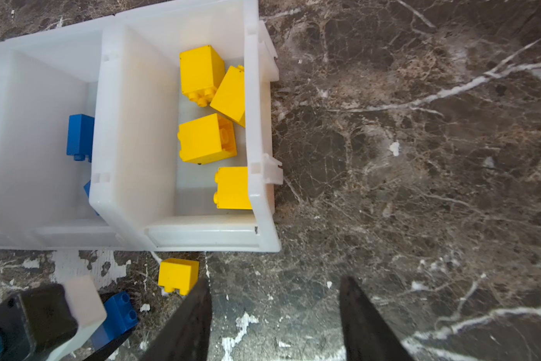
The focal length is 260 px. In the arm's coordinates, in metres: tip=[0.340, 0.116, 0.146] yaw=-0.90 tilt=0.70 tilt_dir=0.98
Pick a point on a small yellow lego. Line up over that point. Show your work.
Small yellow lego: at (202, 64)
Going straight down, the gripper lands at: (311, 238)
Gap right in the picture ≈ -0.090 m
Gap up in the picture ≈ 0.143 m
Picture right, in the arm's axes = (cos(yaw), sin(yaw)) = (cos(-0.90), sin(-0.90)) = (0.622, -0.783)
Picture up, in the arm's axes = (-sin(yaw), cos(yaw)) = (0.783, 0.622)
Move = gap right · picture right + gap up · picture up = -0.090 · (0.622, -0.783) + 0.143 · (0.783, 0.622) = (0.056, 0.159) m
Goal = tip + move = (0.340, 0.116) + (0.056, 0.159) = (0.396, 0.275) m
Length of the move = √(0.056² + 0.159²) = 0.169 m
Lined up before the move (within 0.02 m)? 0.169 ≥ 0.02, so no
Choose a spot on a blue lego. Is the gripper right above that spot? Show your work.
Blue lego: at (80, 122)
Going straight down, the gripper lands at: (311, 238)
Gap right in the picture ≈ -0.222 m
Gap up in the picture ≈ 0.101 m
Picture right, in the arm's axes = (cos(yaw), sin(yaw)) = (cos(-0.90), sin(-0.90)) = (0.622, -0.783)
Picture up, in the arm's axes = (-sin(yaw), cos(yaw)) = (0.783, 0.622)
Move = gap right · picture right + gap up · picture up = -0.222 · (0.622, -0.783) + 0.101 · (0.783, 0.622) = (-0.059, 0.237) m
Goal = tip + move = (0.340, 0.116) + (-0.059, 0.237) = (0.281, 0.353) m
Length of the move = √((-0.059)² + 0.237²) = 0.244 m
Lined up (within 0.02 m)? 0.244 ≥ 0.02, so no
